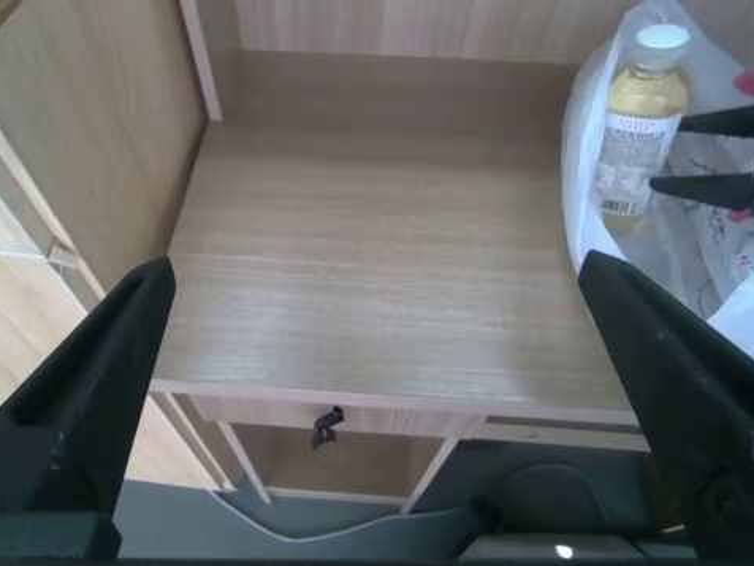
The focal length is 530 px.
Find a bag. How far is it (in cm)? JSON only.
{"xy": [723, 256], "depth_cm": 46.8}
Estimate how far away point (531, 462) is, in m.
1.112
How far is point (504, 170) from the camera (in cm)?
58.0
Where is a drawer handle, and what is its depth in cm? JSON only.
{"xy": [331, 419], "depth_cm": 48.0}
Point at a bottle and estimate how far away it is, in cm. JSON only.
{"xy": [648, 95], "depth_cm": 43.1}
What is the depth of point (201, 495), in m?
1.085
